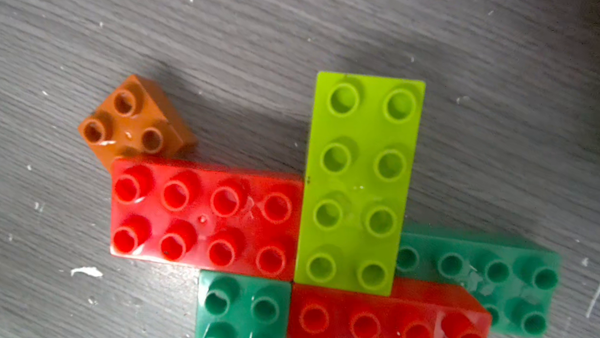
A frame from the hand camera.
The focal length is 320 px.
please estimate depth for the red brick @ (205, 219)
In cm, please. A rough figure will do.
Looks like 11 cm.
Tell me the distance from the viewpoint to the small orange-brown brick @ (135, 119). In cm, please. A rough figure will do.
That's 12 cm.
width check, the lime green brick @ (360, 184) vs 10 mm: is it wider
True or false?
True
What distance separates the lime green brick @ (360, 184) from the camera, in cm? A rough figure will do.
The lime green brick @ (360, 184) sits about 9 cm away.
